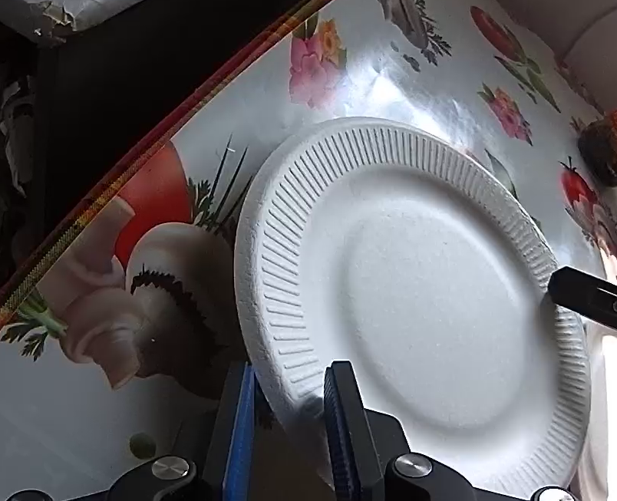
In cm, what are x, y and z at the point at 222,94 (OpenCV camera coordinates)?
(-3.0, -5.6, 16.1)

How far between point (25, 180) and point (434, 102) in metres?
0.372

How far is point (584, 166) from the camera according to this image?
1.229 feet

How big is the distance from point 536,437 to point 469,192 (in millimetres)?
112

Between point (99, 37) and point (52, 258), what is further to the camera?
point (99, 37)

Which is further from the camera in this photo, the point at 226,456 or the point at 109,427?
the point at 109,427

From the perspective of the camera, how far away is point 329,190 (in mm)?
171

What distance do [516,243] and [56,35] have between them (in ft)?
0.774

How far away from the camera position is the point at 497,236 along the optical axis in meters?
0.212

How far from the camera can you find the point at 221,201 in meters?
0.162

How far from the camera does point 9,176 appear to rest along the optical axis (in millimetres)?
400

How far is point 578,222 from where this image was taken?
314 mm

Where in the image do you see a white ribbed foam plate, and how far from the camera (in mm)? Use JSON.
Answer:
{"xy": [411, 310], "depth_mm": 174}

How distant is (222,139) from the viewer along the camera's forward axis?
0.164 metres

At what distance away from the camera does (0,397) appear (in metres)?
0.101

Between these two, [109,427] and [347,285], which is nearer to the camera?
[109,427]

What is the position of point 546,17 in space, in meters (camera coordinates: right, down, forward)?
(0.301, -0.290, 0.483)

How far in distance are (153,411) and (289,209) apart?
7.7 cm
